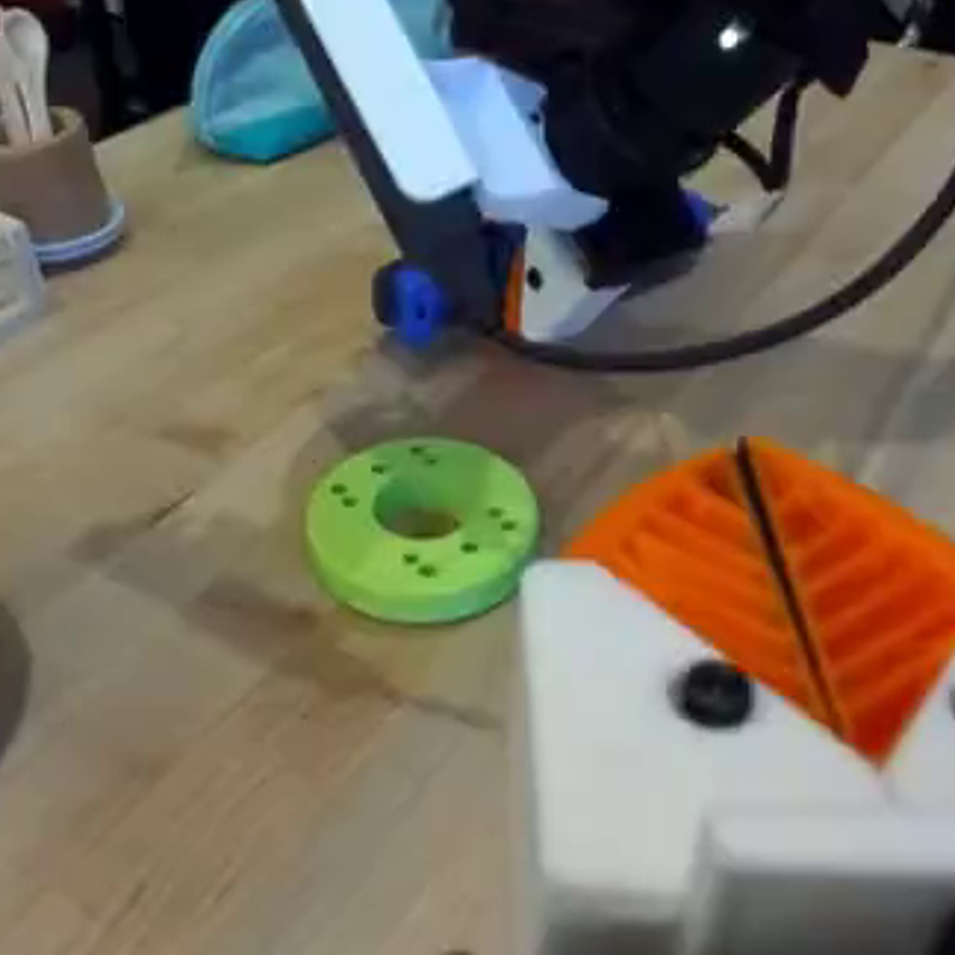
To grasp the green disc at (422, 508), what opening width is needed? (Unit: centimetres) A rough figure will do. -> 8
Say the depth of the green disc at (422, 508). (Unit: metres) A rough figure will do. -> 0.43
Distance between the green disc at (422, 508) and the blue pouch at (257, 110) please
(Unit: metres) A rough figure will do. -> 0.37
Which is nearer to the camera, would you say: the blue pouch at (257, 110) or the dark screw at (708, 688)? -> dark screw
